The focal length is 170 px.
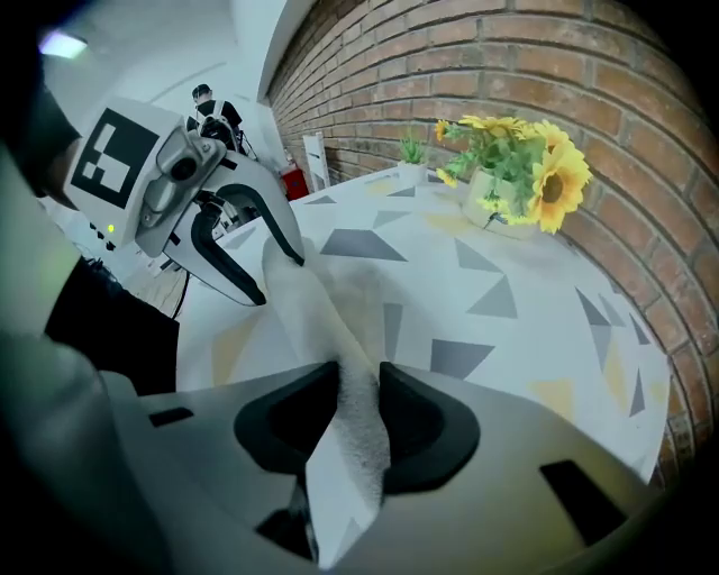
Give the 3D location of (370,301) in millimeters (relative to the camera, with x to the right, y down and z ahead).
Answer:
(9, 19, 172)

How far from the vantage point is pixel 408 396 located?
6.9 cm

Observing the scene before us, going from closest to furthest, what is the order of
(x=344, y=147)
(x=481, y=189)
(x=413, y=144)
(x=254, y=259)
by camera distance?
(x=481, y=189)
(x=254, y=259)
(x=413, y=144)
(x=344, y=147)

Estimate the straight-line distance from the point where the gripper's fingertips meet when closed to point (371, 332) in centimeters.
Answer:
4.8

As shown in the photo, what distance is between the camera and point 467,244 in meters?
0.21

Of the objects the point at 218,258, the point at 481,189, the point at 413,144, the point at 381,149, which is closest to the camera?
the point at 218,258

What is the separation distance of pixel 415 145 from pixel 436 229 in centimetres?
21.4

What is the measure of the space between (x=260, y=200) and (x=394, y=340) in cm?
16.5

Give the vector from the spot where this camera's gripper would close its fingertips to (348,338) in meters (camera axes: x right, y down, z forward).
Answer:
(-0.002, -0.012, 0.016)

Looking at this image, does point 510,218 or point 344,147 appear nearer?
point 510,218

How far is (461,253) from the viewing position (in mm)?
197

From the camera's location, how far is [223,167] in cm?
9.5

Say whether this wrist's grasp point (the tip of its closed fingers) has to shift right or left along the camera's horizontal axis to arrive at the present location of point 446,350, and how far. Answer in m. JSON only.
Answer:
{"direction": "right", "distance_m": 0.080}

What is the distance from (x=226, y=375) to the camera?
13.6 centimetres

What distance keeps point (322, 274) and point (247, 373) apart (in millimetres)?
135

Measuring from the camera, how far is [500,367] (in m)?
0.11

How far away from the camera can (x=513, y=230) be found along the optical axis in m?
0.20

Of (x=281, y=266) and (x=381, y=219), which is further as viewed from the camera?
(x=381, y=219)

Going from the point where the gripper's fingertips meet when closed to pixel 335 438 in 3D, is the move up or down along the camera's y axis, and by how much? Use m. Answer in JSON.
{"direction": "down", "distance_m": 0.071}

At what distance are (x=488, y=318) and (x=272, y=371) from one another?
0.21 m

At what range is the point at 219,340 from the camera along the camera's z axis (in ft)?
0.53

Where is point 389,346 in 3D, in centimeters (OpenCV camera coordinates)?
(2.4, 5.5, 14.1)

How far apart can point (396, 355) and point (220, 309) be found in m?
0.23

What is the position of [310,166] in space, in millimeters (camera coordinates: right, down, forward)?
(-343, -787, 1004)

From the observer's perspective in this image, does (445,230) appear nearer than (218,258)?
No

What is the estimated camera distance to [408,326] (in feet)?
0.49

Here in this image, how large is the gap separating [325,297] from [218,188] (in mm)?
125
